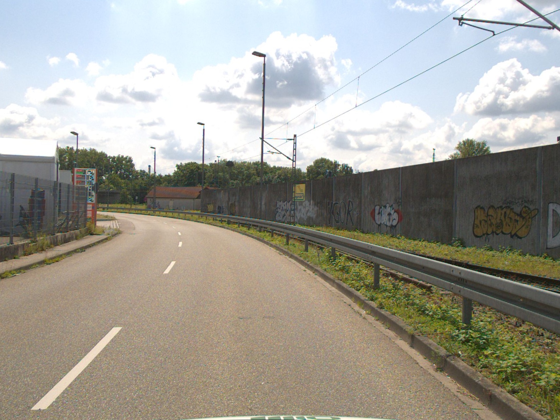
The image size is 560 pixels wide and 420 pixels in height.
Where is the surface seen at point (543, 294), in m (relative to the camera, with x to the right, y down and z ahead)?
(2.21, 0.68, 4.82)

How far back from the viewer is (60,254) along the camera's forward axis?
1631cm

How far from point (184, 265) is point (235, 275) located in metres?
2.29

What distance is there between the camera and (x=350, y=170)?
4137cm

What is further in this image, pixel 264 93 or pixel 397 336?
pixel 264 93

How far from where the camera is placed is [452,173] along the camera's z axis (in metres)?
27.9

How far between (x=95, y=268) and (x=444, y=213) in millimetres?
19704

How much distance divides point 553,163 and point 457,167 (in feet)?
21.3

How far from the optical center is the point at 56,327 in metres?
6.98

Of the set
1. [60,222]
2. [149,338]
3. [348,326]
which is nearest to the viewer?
[149,338]

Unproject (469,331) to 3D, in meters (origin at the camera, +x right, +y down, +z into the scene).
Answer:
(2.02, 1.24, 6.09)

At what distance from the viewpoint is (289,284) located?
1079 cm

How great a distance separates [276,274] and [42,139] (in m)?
16.8

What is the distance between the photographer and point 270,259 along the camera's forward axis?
615 inches

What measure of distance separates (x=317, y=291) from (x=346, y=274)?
1337 mm

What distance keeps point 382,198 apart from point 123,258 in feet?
74.6

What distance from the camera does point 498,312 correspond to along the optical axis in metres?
6.66

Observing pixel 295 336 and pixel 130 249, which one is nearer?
pixel 295 336

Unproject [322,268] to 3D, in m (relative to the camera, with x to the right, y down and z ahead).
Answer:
(0.95, 1.26, 12.72)

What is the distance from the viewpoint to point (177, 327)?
271 inches

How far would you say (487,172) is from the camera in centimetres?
2506

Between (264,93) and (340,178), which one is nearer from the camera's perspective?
(264,93)

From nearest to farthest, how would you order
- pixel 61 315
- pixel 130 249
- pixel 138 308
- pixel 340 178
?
pixel 61 315 → pixel 138 308 → pixel 130 249 → pixel 340 178
